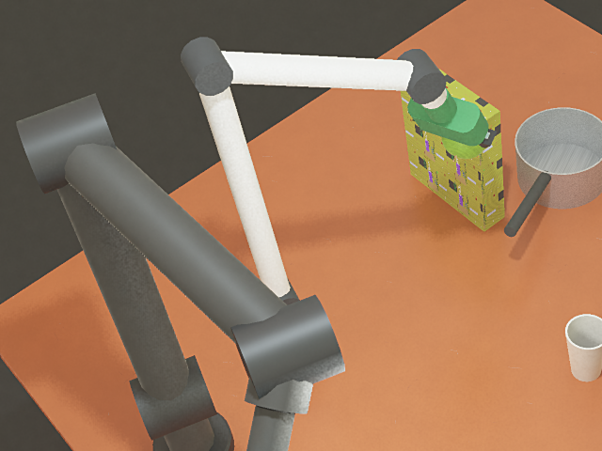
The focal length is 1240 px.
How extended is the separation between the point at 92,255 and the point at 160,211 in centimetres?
21.0

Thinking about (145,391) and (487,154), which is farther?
(487,154)

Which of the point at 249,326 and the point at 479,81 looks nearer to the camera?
the point at 249,326

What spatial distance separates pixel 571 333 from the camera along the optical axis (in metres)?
1.989

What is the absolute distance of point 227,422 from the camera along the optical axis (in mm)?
2037

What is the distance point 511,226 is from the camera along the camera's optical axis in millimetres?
2093

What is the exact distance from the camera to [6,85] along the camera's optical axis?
13.273 feet

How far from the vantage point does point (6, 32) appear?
4232mm

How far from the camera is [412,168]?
7.727 ft

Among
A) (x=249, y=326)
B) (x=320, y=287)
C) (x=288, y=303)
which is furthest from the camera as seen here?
(x=320, y=287)

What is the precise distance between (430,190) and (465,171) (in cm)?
16.9

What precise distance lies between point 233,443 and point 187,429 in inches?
5.04

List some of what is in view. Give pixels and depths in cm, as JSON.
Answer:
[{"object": "pot", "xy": [557, 152], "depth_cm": 235.1}]

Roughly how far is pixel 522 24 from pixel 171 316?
98.3cm

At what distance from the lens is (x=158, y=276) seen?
2.306m

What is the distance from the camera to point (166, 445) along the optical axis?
79.55 inches

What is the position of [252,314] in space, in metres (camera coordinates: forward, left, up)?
(1.464, 0.057, -0.105)

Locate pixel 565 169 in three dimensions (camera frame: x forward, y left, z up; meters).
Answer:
(2.320, -0.495, 0.105)
